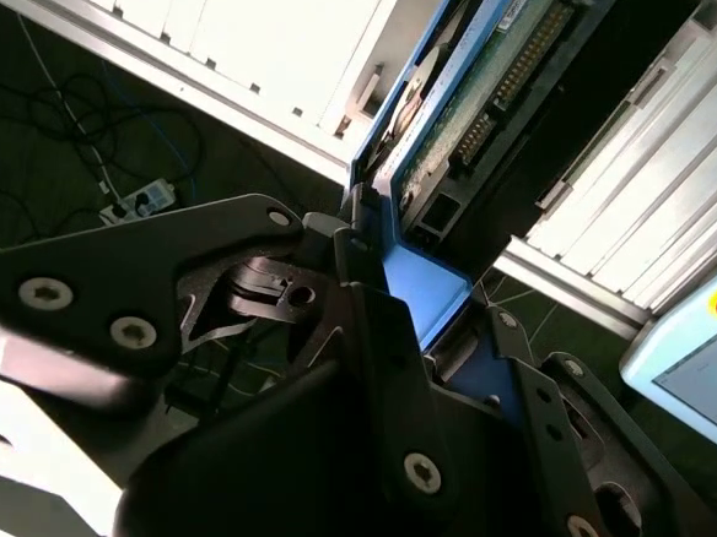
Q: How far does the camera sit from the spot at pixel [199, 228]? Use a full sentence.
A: Looking through the camera, the spot at pixel [199, 228] is about 95 mm away.
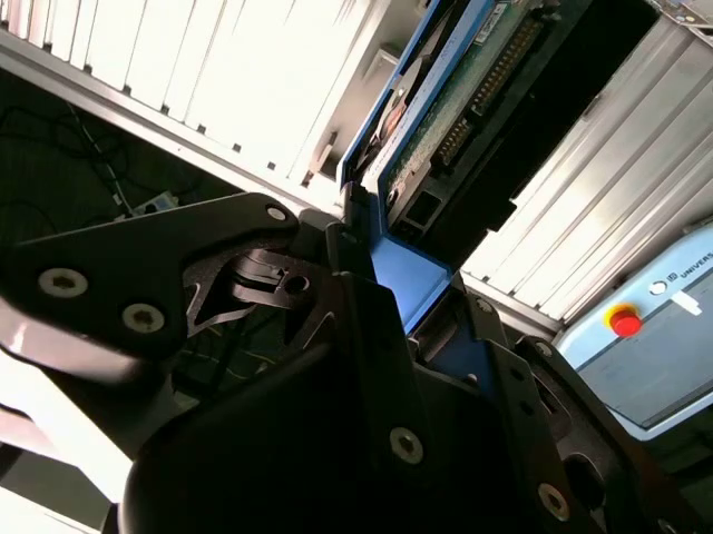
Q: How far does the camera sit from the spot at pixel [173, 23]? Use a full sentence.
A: Looking through the camera, the spot at pixel [173, 23] is about 401 mm away.
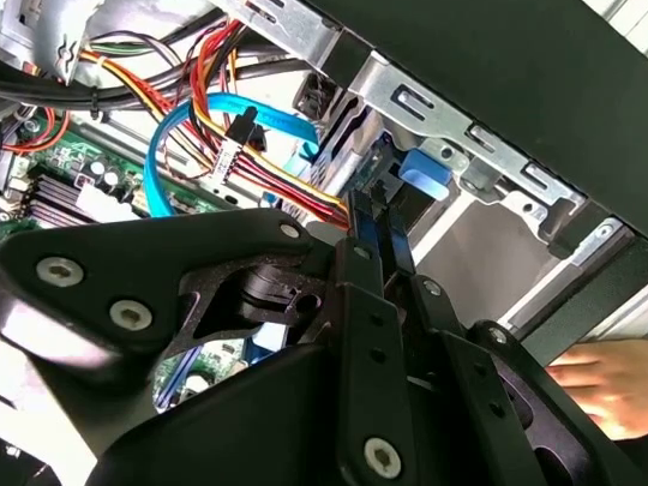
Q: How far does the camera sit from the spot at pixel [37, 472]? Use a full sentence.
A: Looking through the camera, the spot at pixel [37, 472] is about 343 mm away.
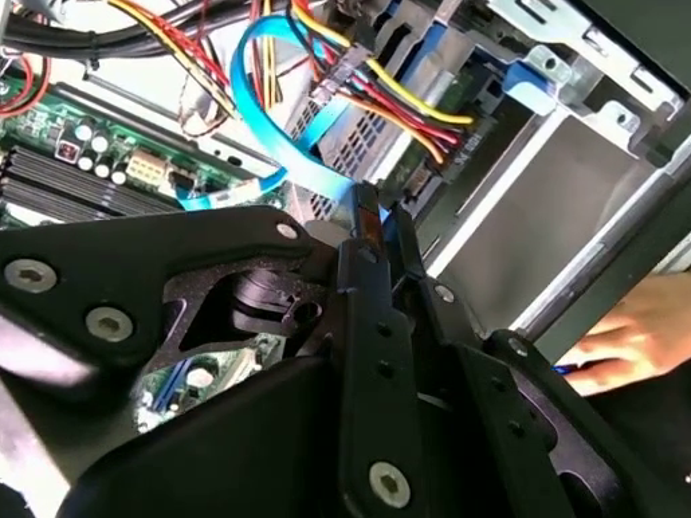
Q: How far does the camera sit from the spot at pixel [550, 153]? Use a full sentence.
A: Looking through the camera, the spot at pixel [550, 153] is about 261 mm away.
